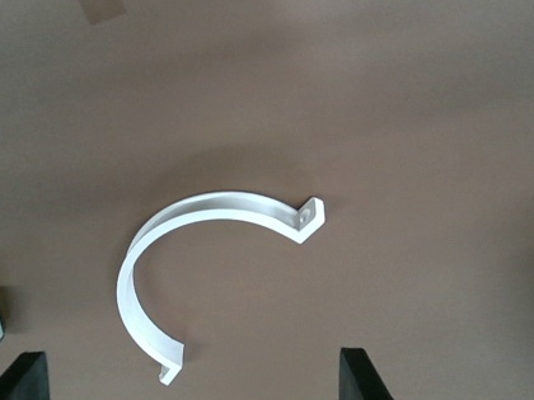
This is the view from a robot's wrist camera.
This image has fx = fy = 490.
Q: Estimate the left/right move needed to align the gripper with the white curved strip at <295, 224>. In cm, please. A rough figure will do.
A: 6 to the right
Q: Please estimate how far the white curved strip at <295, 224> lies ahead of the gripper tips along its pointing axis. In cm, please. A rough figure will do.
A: 17
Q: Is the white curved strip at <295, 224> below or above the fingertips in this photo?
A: above
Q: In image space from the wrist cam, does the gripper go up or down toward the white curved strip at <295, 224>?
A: up
